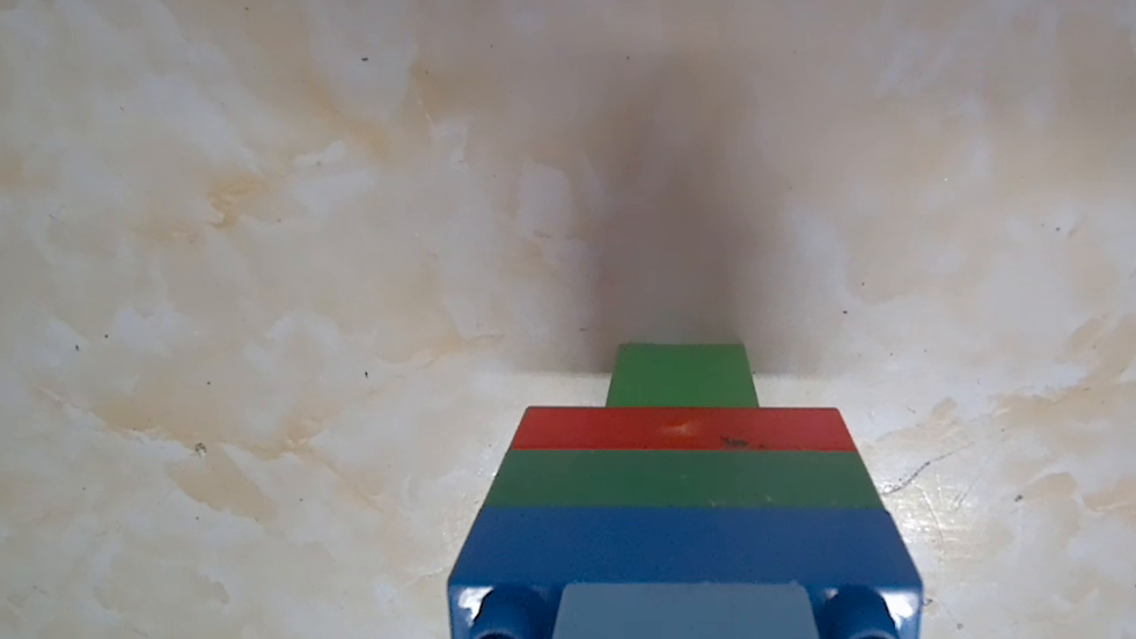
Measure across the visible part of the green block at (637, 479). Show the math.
Actual span ~ 6.2 cm
Edge pixels: (495, 479), (870, 479)
Span in pixels = 870 - 495 = 375 px
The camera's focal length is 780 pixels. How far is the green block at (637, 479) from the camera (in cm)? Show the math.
Distance = focal length * actual span / span in pixels = 780 * 6.2 / 375 = 12.9 cm
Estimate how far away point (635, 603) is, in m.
0.097
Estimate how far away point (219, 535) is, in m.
0.208
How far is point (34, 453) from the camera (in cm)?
20.2
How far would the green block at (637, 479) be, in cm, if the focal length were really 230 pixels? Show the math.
Distance = focal length * actual span / span in pixels = 230 * 6.2 / 375 = 3.8 cm
